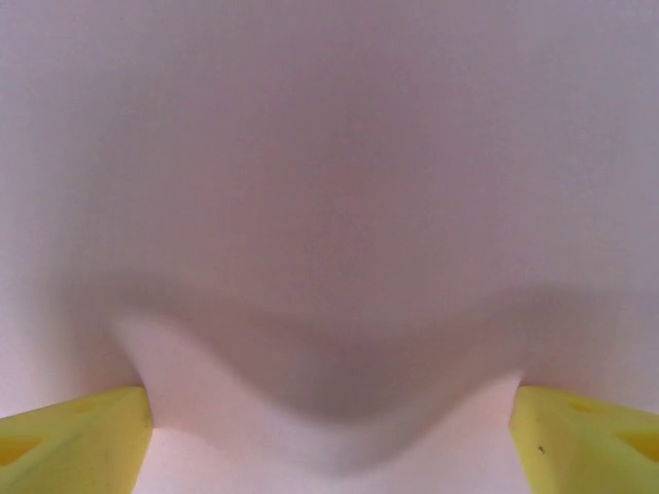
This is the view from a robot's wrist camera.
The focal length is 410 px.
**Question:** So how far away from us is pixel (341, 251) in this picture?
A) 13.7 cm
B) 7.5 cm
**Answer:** B

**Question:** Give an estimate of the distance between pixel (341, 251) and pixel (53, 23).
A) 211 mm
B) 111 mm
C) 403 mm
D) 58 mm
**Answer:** D

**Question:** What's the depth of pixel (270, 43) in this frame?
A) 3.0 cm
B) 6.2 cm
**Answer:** B

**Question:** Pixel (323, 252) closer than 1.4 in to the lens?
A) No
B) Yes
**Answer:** A

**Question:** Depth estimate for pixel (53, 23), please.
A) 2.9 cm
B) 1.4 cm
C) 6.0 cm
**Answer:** C

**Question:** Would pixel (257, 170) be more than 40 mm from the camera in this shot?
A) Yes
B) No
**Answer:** A

